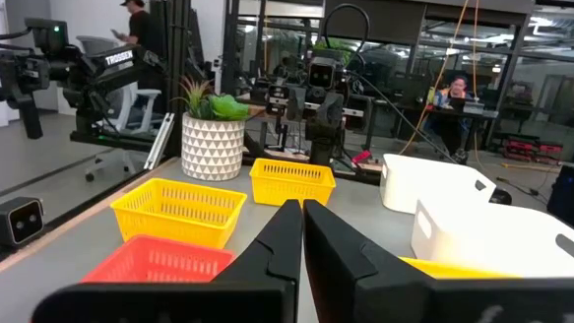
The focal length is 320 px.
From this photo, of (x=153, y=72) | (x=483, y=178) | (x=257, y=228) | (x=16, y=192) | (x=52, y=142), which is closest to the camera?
(x=257, y=228)

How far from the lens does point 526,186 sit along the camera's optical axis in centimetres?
353.2

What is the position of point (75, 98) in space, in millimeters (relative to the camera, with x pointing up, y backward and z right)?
(146, -732, -494)

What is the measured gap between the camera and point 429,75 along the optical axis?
13.619ft

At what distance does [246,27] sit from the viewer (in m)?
4.338

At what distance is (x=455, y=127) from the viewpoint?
4126 millimetres

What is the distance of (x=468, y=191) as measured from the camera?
635 mm

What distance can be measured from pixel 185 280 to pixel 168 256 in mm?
29

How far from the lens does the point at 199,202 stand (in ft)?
1.555

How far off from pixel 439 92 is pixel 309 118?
4.036 meters

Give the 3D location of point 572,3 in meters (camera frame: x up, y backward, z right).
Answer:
(1.965, -4.094, 3.550)

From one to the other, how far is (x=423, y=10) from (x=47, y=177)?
452.3 centimetres

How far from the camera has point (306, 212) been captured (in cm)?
9.5

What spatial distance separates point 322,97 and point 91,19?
3692mm

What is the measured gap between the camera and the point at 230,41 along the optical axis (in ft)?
11.857

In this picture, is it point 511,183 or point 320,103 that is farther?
point 511,183

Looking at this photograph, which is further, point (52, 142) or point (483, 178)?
point (52, 142)

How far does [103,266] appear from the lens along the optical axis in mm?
269

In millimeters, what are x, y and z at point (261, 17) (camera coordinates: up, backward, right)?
(1927, -4292, -346)

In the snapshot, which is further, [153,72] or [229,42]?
[229,42]

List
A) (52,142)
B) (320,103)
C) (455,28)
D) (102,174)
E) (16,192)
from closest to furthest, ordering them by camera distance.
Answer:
(320,103) < (16,192) < (102,174) < (52,142) < (455,28)

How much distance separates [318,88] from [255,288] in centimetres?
56.1

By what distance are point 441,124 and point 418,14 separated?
1.443 meters
